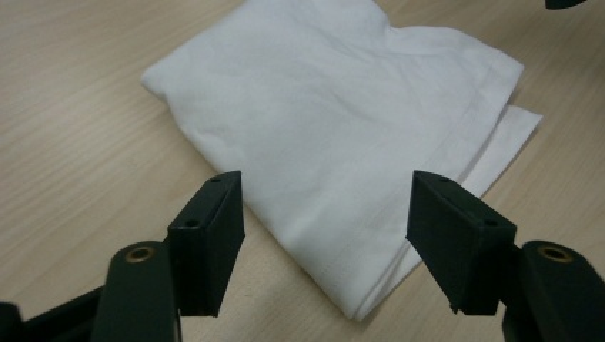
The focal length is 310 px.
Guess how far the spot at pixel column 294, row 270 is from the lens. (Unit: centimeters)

14.5 centimeters

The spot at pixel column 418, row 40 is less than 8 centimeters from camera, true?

no

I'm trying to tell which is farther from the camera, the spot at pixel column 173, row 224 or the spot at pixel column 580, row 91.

the spot at pixel column 580, row 91

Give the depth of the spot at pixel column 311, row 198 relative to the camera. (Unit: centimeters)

14.5 centimeters

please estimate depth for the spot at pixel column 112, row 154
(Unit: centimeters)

18.6 centimeters

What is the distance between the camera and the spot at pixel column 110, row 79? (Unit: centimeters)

22.6 centimeters

